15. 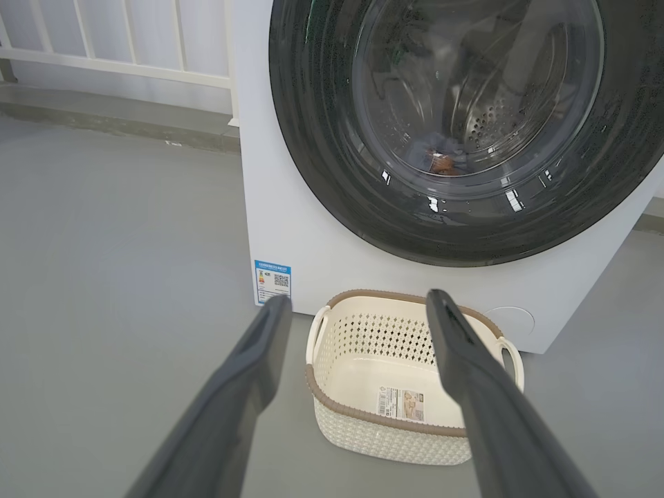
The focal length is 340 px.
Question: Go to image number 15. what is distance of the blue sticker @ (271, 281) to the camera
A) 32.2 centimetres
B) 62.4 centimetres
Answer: B) 62.4 centimetres

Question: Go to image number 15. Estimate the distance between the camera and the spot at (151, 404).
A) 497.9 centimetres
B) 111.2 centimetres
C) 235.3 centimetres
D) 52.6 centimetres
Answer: D) 52.6 centimetres

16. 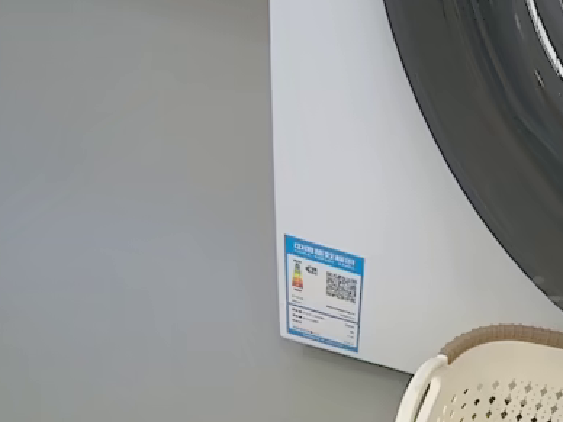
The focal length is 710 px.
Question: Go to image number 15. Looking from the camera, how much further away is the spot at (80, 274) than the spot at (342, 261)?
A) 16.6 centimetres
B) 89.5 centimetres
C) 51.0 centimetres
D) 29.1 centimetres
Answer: A) 16.6 centimetres

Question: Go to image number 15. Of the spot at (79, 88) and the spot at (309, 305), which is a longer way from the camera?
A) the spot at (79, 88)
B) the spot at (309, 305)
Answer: A) the spot at (79, 88)

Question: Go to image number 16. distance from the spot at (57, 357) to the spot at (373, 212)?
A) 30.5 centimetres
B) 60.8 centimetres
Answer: A) 30.5 centimetres

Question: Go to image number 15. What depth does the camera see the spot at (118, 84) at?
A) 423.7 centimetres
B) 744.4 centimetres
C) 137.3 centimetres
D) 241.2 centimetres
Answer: C) 137.3 centimetres

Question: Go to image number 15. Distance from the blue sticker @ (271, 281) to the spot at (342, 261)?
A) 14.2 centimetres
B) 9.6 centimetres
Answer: A) 14.2 centimetres

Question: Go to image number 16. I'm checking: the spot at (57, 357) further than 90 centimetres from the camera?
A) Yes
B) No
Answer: B) No

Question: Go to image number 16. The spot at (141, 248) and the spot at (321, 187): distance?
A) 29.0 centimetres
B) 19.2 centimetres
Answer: A) 29.0 centimetres

